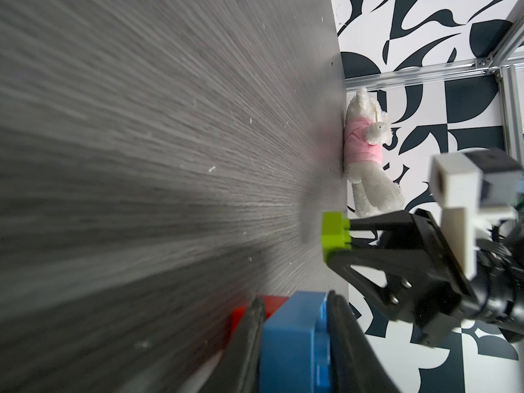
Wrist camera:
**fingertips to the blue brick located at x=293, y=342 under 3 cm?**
yep

